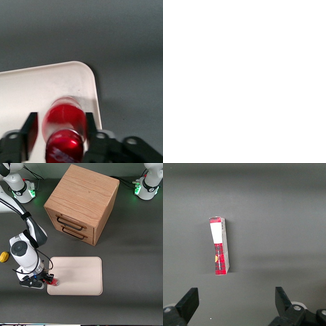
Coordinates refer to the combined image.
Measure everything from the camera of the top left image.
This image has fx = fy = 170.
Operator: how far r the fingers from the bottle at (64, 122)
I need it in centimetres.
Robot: roughly 1.7 cm
